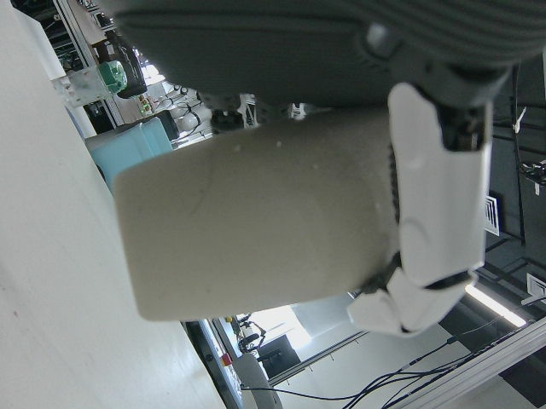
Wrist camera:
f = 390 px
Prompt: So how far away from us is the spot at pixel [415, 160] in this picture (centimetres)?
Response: 11.4 centimetres from the camera.

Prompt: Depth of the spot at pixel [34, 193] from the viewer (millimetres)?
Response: Maybe 343 millimetres.

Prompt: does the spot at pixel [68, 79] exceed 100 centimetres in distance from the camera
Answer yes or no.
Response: No

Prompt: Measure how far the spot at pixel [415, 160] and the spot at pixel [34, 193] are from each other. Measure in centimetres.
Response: The distance is about 33.9 centimetres.

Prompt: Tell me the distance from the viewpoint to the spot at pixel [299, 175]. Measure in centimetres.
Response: Roughly 14.5 centimetres.

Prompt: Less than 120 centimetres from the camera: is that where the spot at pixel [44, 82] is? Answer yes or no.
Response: Yes

